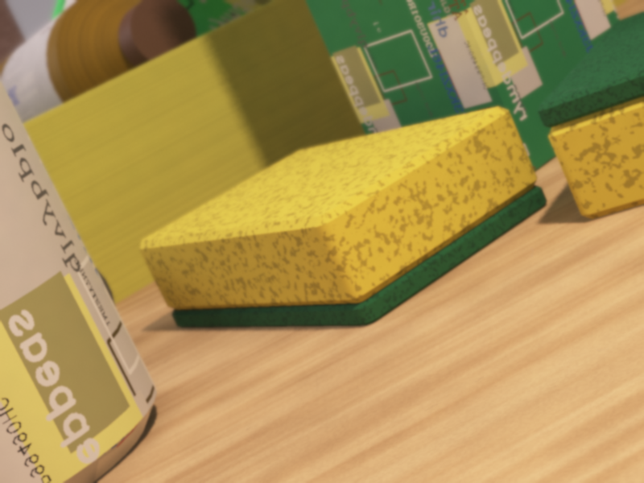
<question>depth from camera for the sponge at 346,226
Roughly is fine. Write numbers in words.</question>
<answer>thirty-four centimetres</answer>
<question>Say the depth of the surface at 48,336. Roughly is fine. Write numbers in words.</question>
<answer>thirty-one centimetres</answer>
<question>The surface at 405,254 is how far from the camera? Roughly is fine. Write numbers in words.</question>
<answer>thirty-five centimetres</answer>
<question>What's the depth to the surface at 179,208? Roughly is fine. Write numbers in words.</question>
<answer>fifty-three centimetres</answer>
